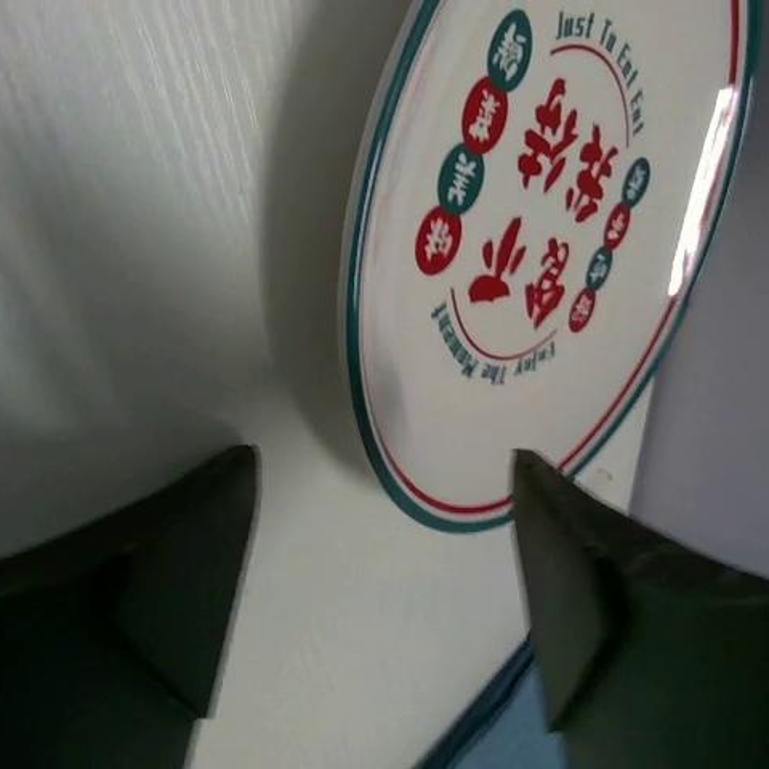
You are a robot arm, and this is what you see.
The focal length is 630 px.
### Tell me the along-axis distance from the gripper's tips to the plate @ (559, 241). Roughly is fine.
90 millimeters

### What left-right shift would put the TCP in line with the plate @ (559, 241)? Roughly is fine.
right 57 millimeters

